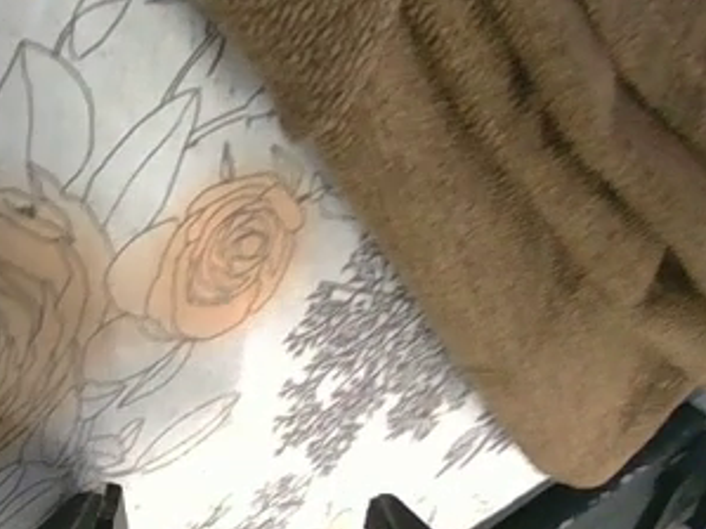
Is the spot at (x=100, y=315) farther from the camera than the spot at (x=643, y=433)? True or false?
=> False
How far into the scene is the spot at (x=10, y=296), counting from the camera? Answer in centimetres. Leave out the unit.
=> 11.4
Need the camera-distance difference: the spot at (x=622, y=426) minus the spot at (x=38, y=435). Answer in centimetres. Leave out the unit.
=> 12.0
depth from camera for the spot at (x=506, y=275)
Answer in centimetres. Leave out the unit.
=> 17.2
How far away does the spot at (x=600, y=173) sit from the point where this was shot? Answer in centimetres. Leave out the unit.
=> 16.0
